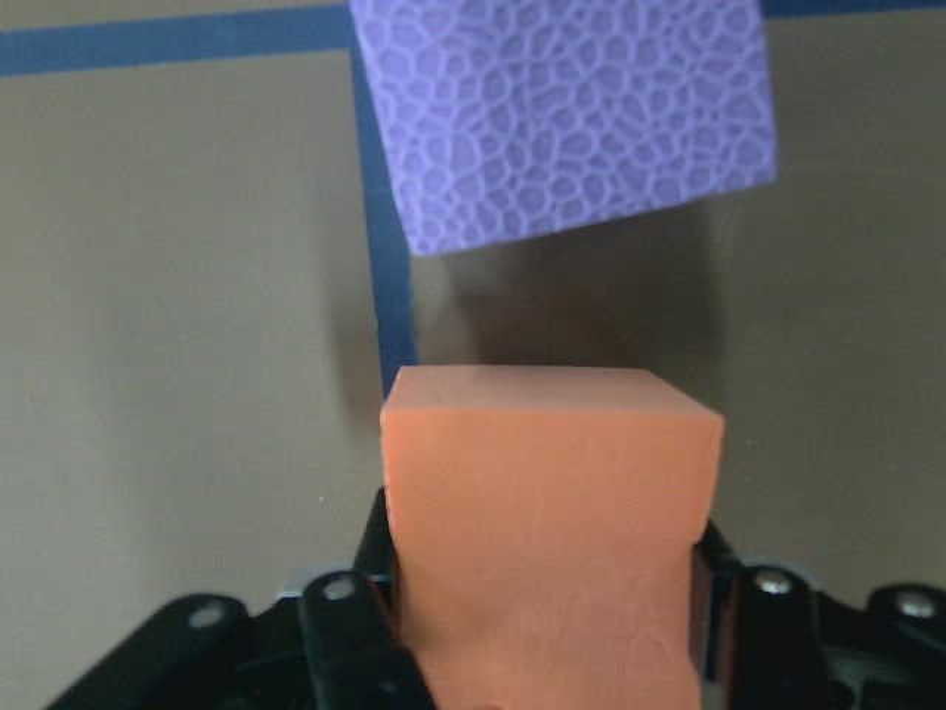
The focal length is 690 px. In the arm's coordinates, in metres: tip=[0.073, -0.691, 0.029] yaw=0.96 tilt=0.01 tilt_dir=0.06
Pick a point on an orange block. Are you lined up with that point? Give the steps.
Orange block: at (547, 459)
Spot straight below the gripper: (534, 520)
Gap right in the image: about 0.001 m
Gap up in the image: about 0.026 m
Image right, in the arm's axes = (cos(yaw), sin(yaw)) = (cos(0.96), sin(0.96)) = (0.574, 0.819)
Image up, in the arm's axes = (-sin(yaw), cos(yaw)) = (-0.819, 0.574)
Move = gap right * image right + gap up * image up = 0.001 * (0.574, 0.819) + 0.026 * (-0.819, 0.574) = (-0.021, 0.016) m
New position = tip + move = (0.073, -0.691) + (-0.021, 0.016) = (0.052, -0.675) m
Distance to move = sqrt((-0.021)^2 + 0.016^2) = 0.026 m
Lined up (within 0.02 m)? 0.026 >= 0.02, so no
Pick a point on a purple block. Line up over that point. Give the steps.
Purple block: at (562, 119)
Spot straight below the gripper: (534, 520)
Gap right in the image: about 0.003 m
Gap up in the image: about 0.084 m
Image right, in the arm's axes = (cos(yaw), sin(yaw)) = (cos(0.96), sin(0.96)) = (0.574, 0.819)
Image up, in the arm's axes = (-sin(yaw), cos(yaw)) = (-0.819, 0.574)
Move = gap right * image right + gap up * image up = 0.003 * (0.574, 0.819) + 0.084 * (-0.819, 0.574) = (-0.067, 0.051) m
New position = tip + move = (0.073, -0.691) + (-0.067, 0.051) = (0.006, -0.640) m
Distance to move = sqrt((-0.067)^2 + 0.051^2) = 0.084 m
Lined up before the move (within 0.02 m)? 0.084 >= 0.02, so no
